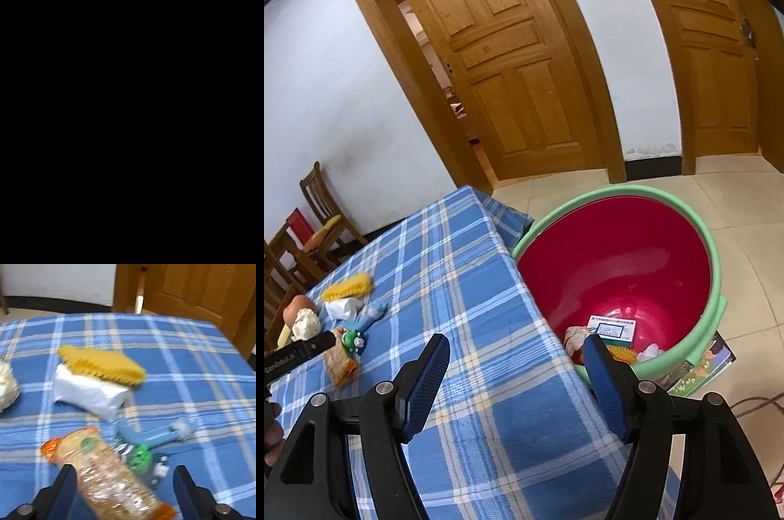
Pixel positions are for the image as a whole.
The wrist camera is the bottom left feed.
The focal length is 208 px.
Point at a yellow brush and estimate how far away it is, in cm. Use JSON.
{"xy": [101, 364], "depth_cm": 18.7}
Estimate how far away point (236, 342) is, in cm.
124.8
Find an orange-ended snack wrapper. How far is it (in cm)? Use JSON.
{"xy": [108, 484], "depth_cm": 13.9}
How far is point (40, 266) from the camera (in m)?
1.131
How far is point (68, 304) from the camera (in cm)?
135.1
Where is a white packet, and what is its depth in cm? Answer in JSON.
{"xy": [89, 391], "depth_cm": 18.3}
